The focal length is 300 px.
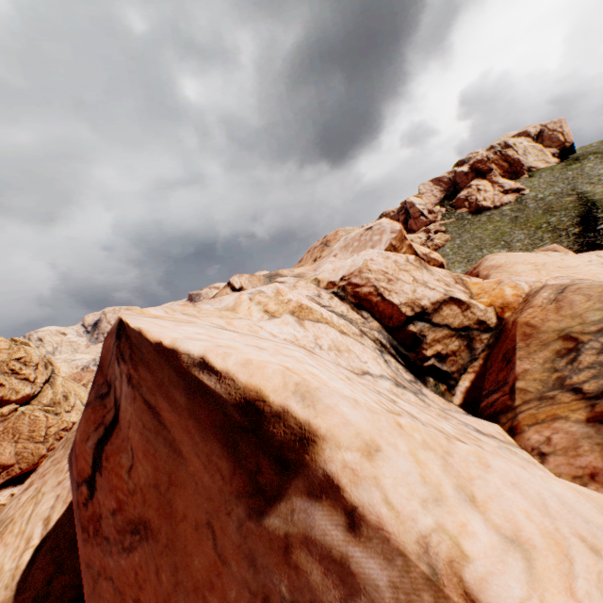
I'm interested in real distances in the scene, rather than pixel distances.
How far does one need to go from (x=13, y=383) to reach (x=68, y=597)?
189 feet

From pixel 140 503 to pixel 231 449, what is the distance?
7.40ft

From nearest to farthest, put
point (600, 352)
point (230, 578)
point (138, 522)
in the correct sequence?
point (230, 578) < point (138, 522) < point (600, 352)

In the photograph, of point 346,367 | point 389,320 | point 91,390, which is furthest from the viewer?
point 389,320

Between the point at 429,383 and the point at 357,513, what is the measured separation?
537 inches

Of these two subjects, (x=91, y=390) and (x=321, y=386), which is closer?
(x=321, y=386)

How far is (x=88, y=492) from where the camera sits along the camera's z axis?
5559 millimetres

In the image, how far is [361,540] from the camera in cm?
254

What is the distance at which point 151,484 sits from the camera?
4.15 meters

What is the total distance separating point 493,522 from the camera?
281cm

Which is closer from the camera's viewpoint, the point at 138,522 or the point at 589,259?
the point at 138,522

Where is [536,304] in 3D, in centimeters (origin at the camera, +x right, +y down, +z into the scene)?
(1067, 15, 1368)

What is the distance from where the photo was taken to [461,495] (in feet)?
9.84

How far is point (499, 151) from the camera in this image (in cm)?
7531

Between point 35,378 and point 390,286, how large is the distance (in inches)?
2439

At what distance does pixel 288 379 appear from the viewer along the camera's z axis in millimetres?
3309

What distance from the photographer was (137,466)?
4363 millimetres

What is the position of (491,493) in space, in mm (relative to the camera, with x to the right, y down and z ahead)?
(2027, 2047, 3219)

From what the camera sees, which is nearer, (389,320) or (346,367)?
(346,367)

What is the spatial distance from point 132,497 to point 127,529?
2.15 ft

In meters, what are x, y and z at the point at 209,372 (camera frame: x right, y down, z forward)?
(-1.05, 0.81, 3.43)

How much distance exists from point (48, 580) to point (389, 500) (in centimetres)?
1017

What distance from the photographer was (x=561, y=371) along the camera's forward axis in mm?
10344
